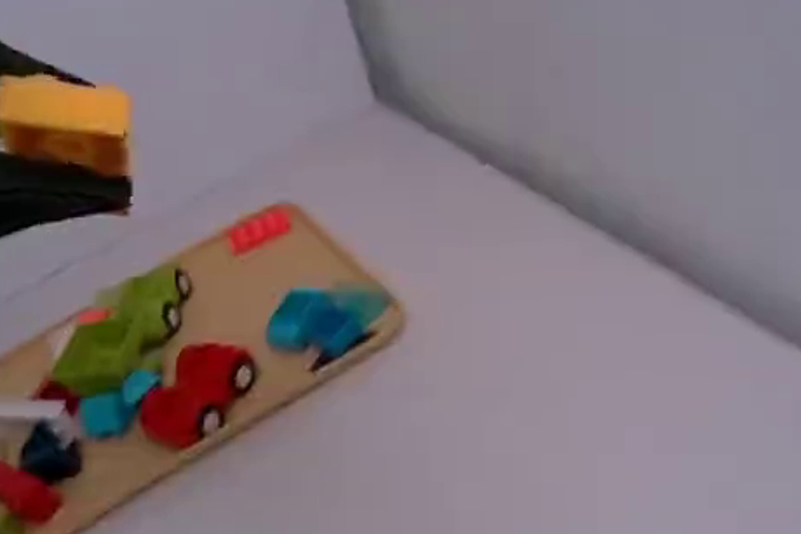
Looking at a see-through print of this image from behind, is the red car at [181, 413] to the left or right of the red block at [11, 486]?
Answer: Left.
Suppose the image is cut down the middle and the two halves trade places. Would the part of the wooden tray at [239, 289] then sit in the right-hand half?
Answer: Yes.
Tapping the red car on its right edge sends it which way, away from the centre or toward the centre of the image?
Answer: Away from the centre.
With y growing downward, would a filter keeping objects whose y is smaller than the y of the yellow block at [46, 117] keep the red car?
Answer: No.
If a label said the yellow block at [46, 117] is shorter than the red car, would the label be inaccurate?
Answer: No.
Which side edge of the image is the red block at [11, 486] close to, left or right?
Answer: Left.
